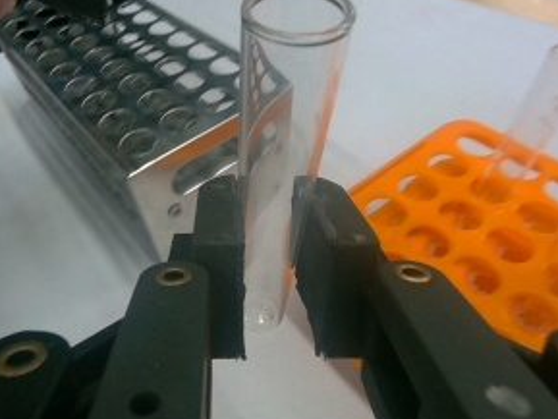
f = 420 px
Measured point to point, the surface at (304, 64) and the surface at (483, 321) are forty-six millimetres apart.
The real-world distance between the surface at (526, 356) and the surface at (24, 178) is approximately three hundred sixteen millimetres.
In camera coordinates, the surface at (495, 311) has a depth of one hundred sixty-one millimetres.
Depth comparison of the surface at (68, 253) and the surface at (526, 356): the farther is the surface at (68, 253).
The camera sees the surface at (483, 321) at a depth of sixty-four millimetres.
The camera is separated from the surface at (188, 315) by sixty-two millimetres.
